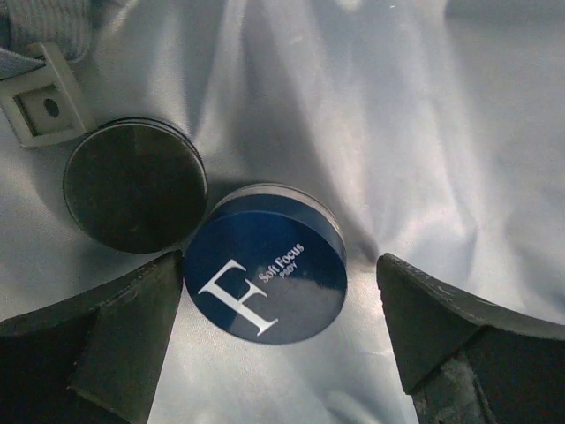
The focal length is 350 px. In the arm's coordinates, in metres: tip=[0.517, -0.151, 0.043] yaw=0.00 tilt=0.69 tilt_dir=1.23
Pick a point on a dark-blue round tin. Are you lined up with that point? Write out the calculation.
Dark-blue round tin: at (265, 276)
Spot straight below the gripper: (279, 259)
Error right in the picture ≈ -0.011 m
Error up in the picture ≈ 0.003 m
Picture right, in the arm's axes = (cos(yaw), sin(yaw)) = (cos(0.00), sin(0.00)) = (1.000, 0.000)
Picture up, in the arm's axes = (-sin(yaw), cos(yaw)) = (0.000, 1.000)
Move = error right * picture right + error up * picture up = -0.011 * (1.000, 0.000) + 0.003 * (0.000, 1.000) = (-0.011, 0.003) m
New position = tip + move = (0.517, -0.151) + (-0.011, 0.003) = (0.506, -0.148) m
Distance to move = sqrt((-0.011)^2 + 0.003^2) = 0.011 m
Lined up (within 0.02 m)? 0.011 < 0.02, so yes
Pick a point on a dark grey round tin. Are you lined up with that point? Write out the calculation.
Dark grey round tin: at (134, 185)
Spot straight below the gripper: (279, 259)
Error right in the picture ≈ -0.053 m
Error up in the picture ≈ 0.035 m
Picture right, in the arm's axes = (cos(yaw), sin(yaw)) = (cos(0.00), sin(0.00)) = (1.000, 0.000)
Picture up, in the arm's axes = (-sin(yaw), cos(yaw)) = (0.000, 1.000)
Move = error right * picture right + error up * picture up = -0.053 * (1.000, 0.000) + 0.035 * (0.000, 1.000) = (-0.053, 0.035) m
New position = tip + move = (0.517, -0.151) + (-0.053, 0.035) = (0.464, -0.116) m
Distance to move = sqrt((-0.053)^2 + 0.035^2) = 0.064 m
Lined up (within 0.02 m)? 0.064 >= 0.02, so no
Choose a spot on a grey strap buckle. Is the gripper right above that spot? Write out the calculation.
Grey strap buckle: at (41, 109)
Spot straight below the gripper: (279, 259)
Error right in the picture ≈ -0.082 m
Error up in the picture ≈ 0.060 m
Picture right, in the arm's axes = (cos(yaw), sin(yaw)) = (cos(0.00), sin(0.00)) = (1.000, 0.000)
Picture up, in the arm's axes = (-sin(yaw), cos(yaw)) = (0.000, 1.000)
Move = error right * picture right + error up * picture up = -0.082 * (1.000, 0.000) + 0.060 * (0.000, 1.000) = (-0.082, 0.060) m
New position = tip + move = (0.517, -0.151) + (-0.082, 0.060) = (0.435, -0.091) m
Distance to move = sqrt((-0.082)^2 + 0.060^2) = 0.102 m
Lined up (within 0.02 m)? 0.102 >= 0.02, so no
